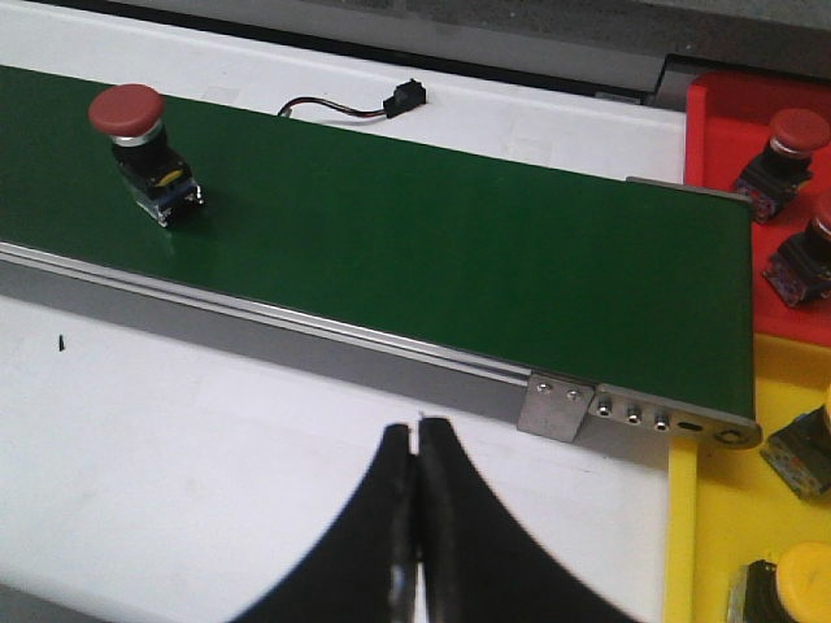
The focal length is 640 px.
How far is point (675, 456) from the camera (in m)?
0.34
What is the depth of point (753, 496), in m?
0.36
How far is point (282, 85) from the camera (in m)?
0.58
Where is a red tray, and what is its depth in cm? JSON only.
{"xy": [727, 109], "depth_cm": 53.3}
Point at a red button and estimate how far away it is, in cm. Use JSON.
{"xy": [136, 130], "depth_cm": 33.7}
